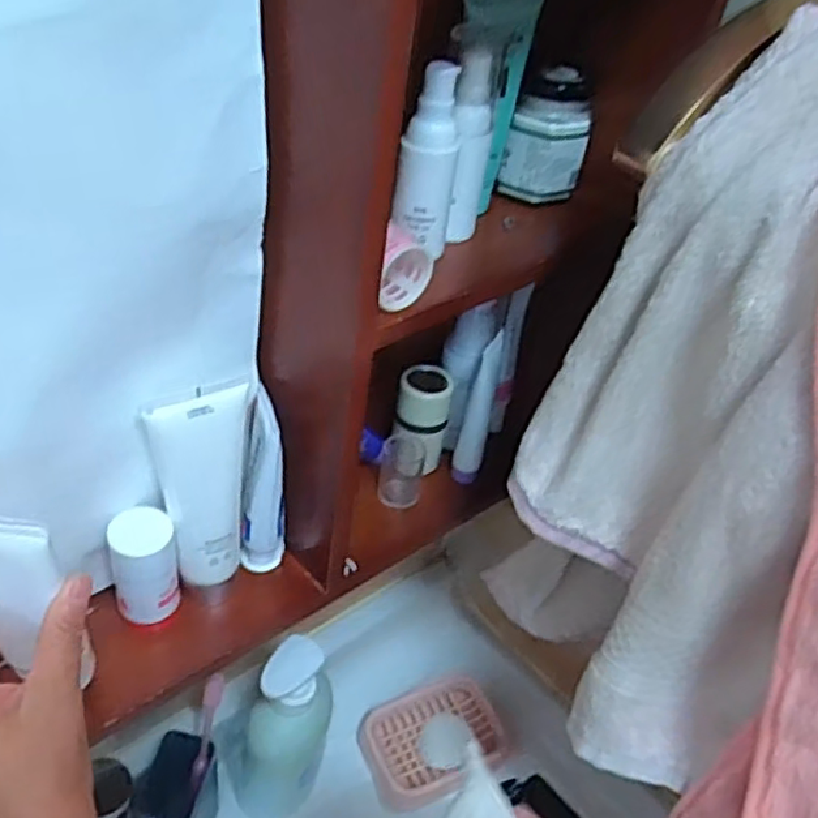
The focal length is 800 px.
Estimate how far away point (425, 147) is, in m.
0.400
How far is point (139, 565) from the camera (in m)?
0.452
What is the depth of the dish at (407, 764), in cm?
74.6
